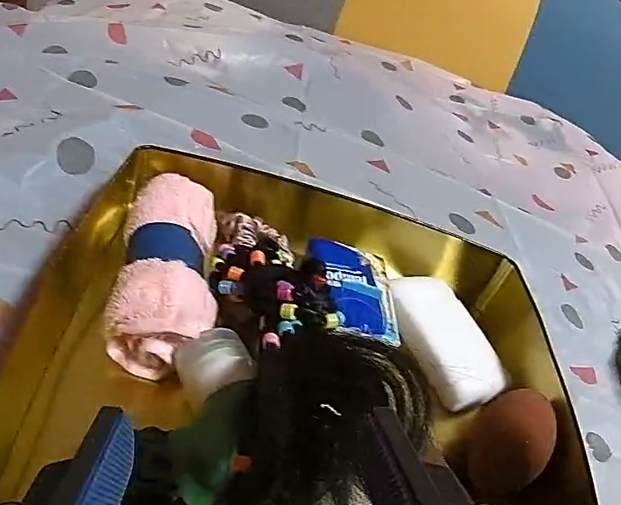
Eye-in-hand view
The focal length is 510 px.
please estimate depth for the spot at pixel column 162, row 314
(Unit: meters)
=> Its depth is about 0.219 m.
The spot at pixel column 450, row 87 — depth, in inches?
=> Somewhere near 35.7 in.
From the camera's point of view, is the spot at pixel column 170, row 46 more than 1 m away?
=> no
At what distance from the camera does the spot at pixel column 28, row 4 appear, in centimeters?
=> The depth is 121.2 cm.
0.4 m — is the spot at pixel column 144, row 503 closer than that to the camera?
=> yes
